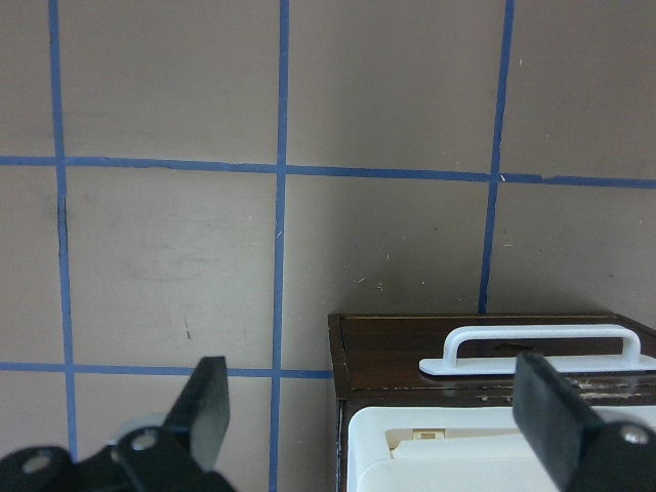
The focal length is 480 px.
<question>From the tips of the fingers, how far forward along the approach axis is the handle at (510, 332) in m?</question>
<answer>0.224</answer>
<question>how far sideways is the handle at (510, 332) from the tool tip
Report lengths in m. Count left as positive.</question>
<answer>-0.126</answer>
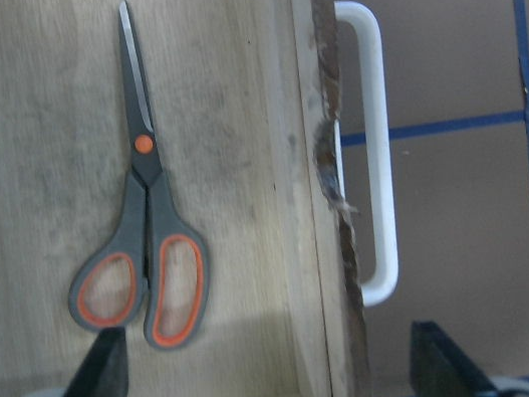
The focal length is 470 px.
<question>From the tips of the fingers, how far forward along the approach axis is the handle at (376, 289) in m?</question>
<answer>0.098</answer>
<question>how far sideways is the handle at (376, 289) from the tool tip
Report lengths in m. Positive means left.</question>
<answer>-0.068</answer>
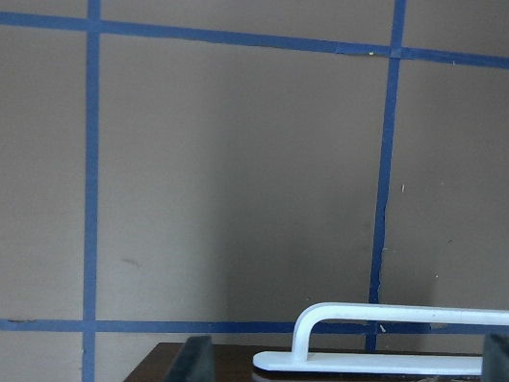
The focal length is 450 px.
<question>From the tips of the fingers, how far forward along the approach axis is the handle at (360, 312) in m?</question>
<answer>0.085</answer>
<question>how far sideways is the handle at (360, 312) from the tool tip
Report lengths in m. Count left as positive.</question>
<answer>-0.011</answer>
